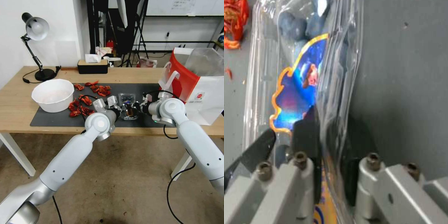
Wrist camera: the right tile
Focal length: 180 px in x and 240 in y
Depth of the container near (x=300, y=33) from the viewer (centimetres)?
14.9 centimetres

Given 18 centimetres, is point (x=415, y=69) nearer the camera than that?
yes

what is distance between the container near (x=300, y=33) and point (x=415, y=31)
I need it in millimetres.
85 millimetres

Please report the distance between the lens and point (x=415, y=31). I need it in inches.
4.7 inches

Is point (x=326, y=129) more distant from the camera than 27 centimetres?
no

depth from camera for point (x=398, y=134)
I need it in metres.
0.113 metres

